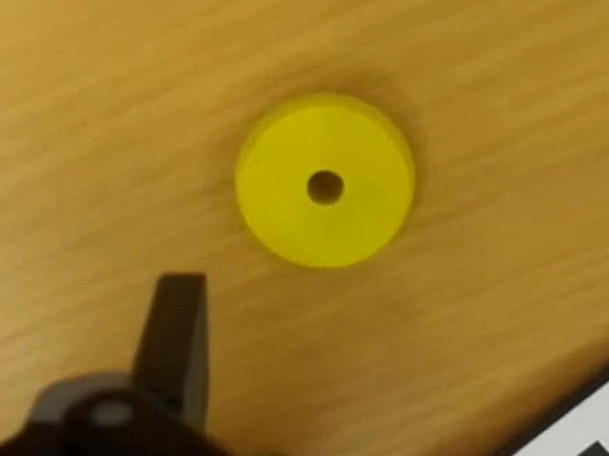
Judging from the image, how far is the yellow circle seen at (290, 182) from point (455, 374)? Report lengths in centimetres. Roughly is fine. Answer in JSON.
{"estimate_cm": 6}
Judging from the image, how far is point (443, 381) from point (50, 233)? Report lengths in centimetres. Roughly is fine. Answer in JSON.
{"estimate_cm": 9}
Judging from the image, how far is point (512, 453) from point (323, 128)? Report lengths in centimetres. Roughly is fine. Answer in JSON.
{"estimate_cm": 9}
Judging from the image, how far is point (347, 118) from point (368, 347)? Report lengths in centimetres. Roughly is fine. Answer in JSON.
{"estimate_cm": 6}
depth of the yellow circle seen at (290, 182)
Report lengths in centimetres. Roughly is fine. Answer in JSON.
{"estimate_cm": 20}
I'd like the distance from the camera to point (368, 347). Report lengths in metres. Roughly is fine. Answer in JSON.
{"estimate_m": 0.23}
